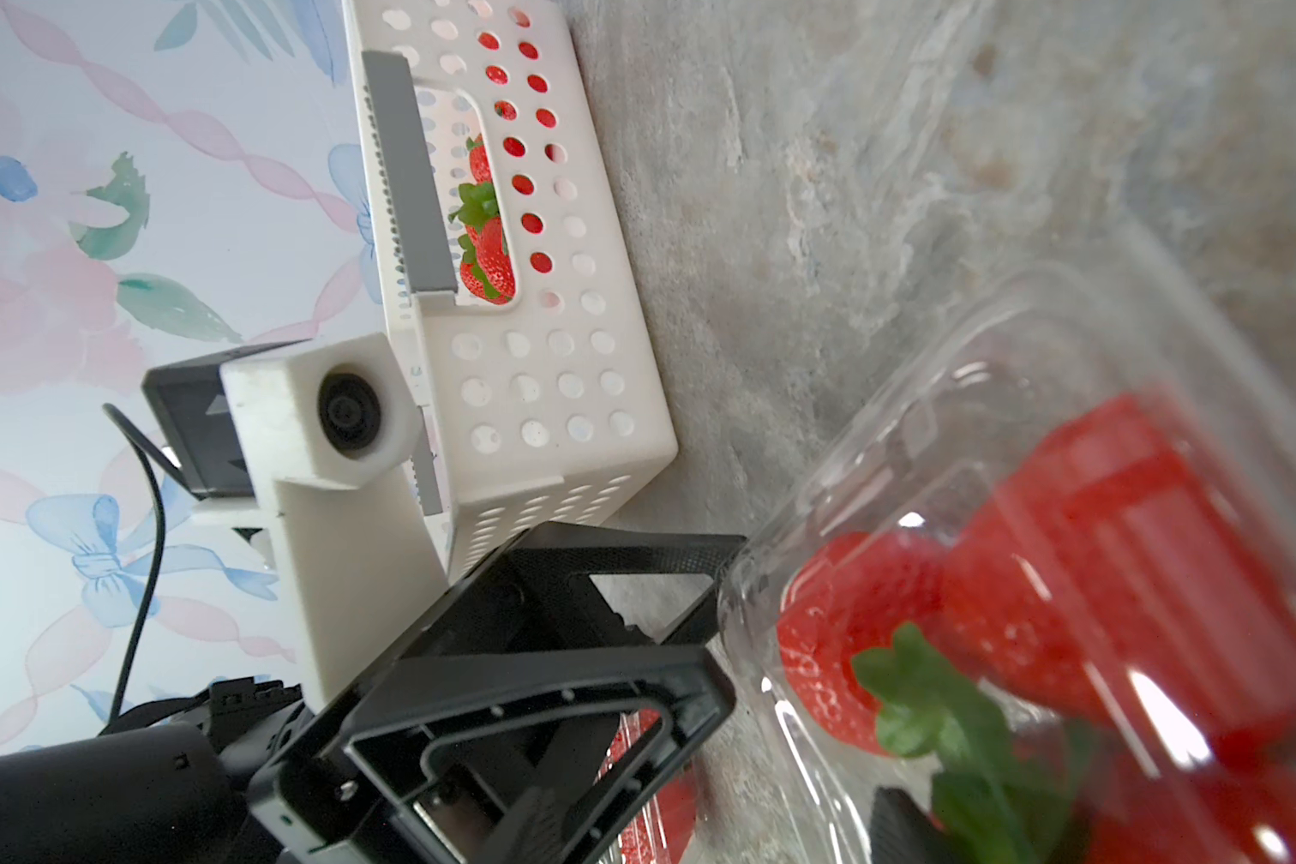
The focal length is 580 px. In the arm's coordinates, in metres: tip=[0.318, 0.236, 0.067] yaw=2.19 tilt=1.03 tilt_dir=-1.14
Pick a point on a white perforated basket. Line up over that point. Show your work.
White perforated basket: pixel (525, 369)
Spot straight below the gripper: (851, 756)
Offset right in the image ≈ -0.139 m
Offset up in the image ≈ 0.055 m
Image right, in the arm's axes = (cos(yaw), sin(yaw)) = (cos(2.19), sin(2.19)) = (-0.580, 0.814)
Image up, in the arm's axes = (-sin(yaw), cos(yaw)) = (-0.814, -0.580)
Move = offset right × image right + offset up × image up = -0.139 × (-0.580, 0.814) + 0.055 × (-0.814, -0.580) = (0.036, -0.145) m
Target = tip + move = (0.318, 0.236) + (0.036, -0.145) = (0.354, 0.091) m
Length of the move = √(0.036² + (-0.145)²) = 0.149 m
Lined up already (within 0.02 m)? 0.149 ≥ 0.02, so no
